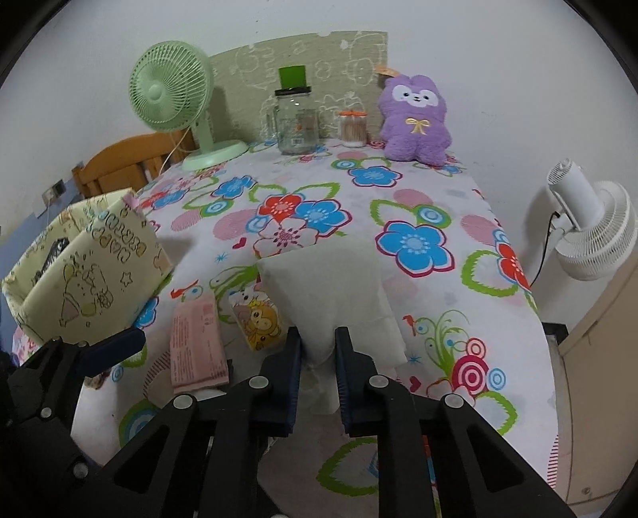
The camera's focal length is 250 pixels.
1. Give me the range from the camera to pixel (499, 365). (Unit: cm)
Looks like 12.9 cm.
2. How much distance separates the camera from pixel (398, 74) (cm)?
Somewhere near 37.5 cm.
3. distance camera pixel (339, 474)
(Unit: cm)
It's 9.9 cm away.
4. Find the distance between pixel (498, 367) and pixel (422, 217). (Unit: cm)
Roughly 18.5 cm in a straight line.
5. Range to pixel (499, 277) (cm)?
Close to 18.6 cm.
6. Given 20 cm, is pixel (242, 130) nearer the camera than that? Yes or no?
no
